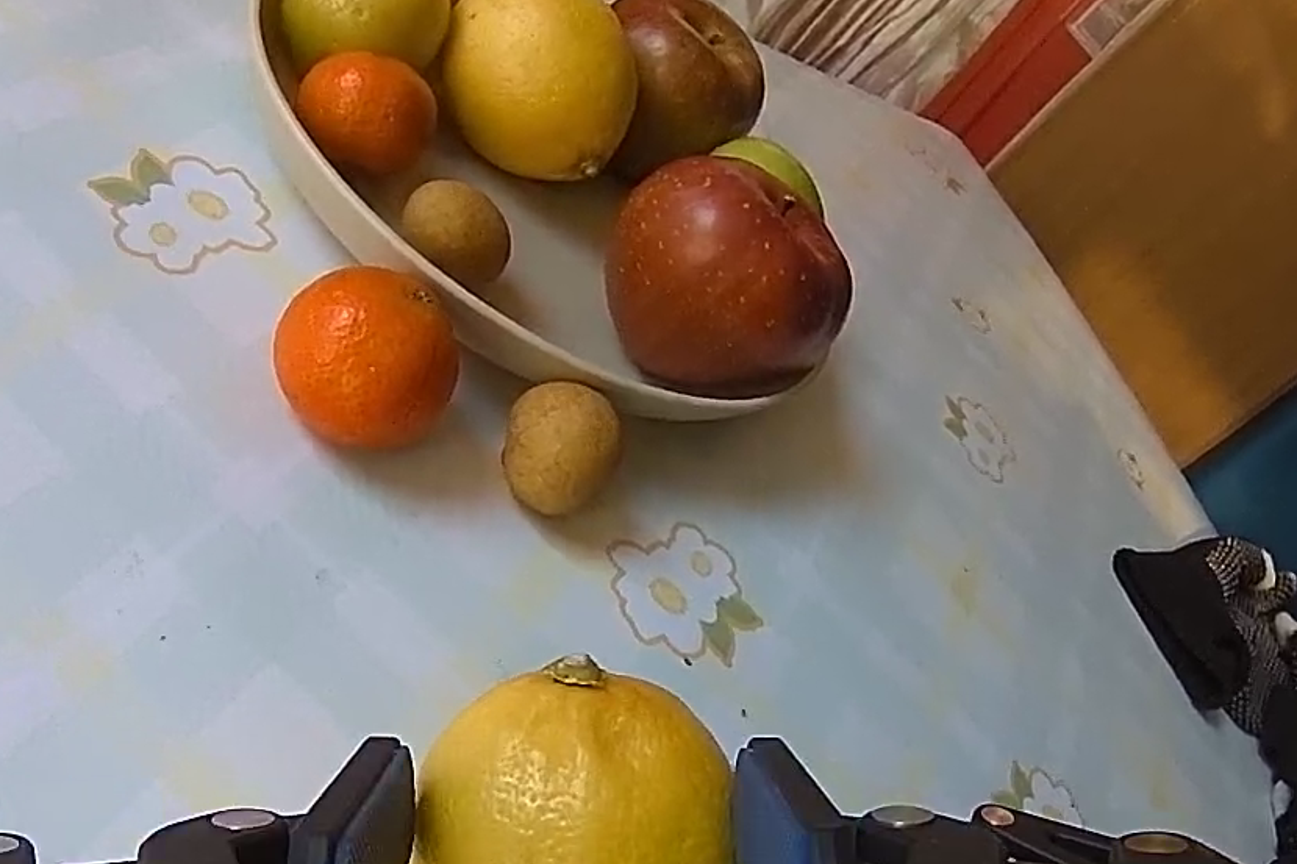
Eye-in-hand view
1. Figure out whether the beige bowl at (552, 213) or the small brown fruit at (560, 439) is nearer the camera.
The small brown fruit.
2. I'm wondering whether the small brown fruit at (560, 439) is less wide than 1 centimetre. Reply YES or NO.
NO.
3. How wide does the hand have to open to take the tangerine at (360, 347)? Write numbers in words.
Four centimetres.
